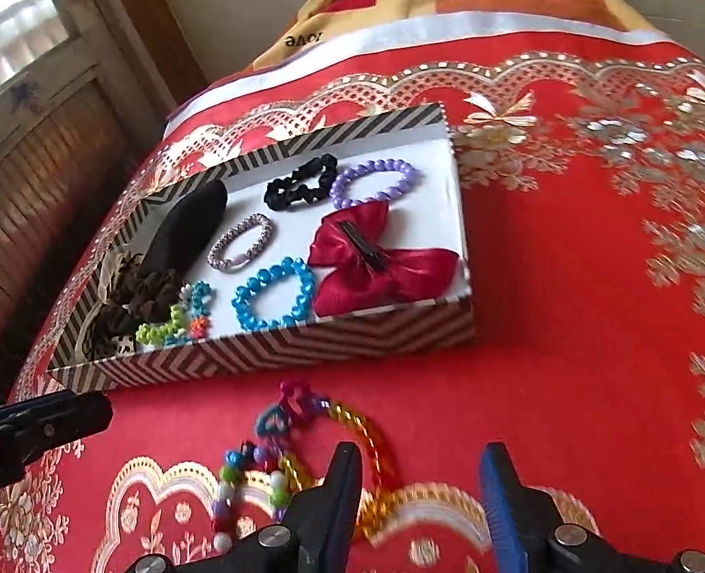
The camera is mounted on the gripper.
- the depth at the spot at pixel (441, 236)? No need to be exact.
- about 26 centimeters
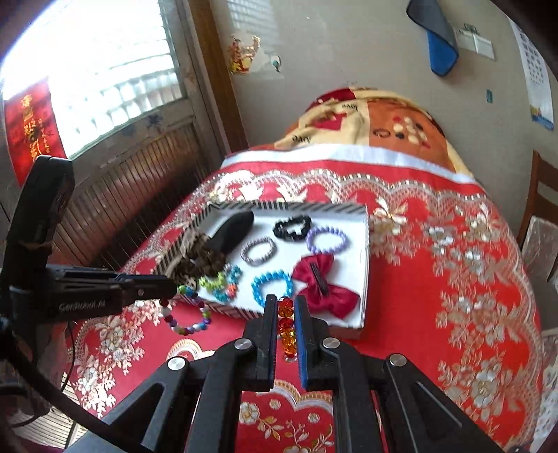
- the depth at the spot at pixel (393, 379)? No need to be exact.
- about 5 centimeters
